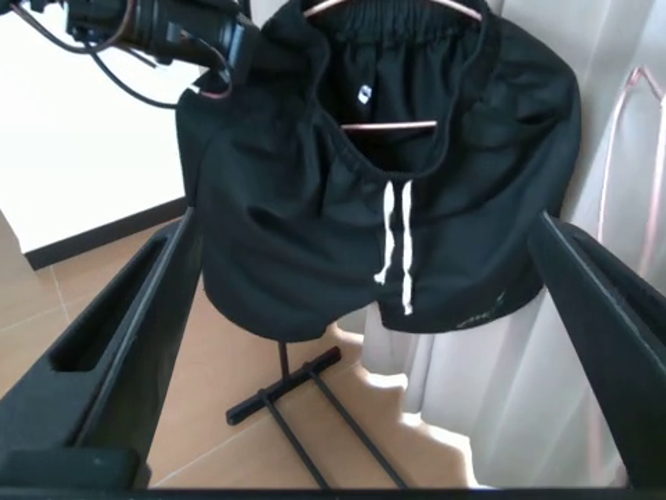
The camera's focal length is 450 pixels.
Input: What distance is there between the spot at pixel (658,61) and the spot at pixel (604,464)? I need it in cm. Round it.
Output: 74 cm
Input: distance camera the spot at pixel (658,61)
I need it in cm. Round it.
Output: 51 cm
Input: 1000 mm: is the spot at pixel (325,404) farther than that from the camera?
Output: Yes
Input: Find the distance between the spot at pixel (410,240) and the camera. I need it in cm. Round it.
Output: 55 cm
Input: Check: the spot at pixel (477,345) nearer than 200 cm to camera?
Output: Yes
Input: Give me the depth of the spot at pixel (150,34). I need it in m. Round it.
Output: 0.37 m
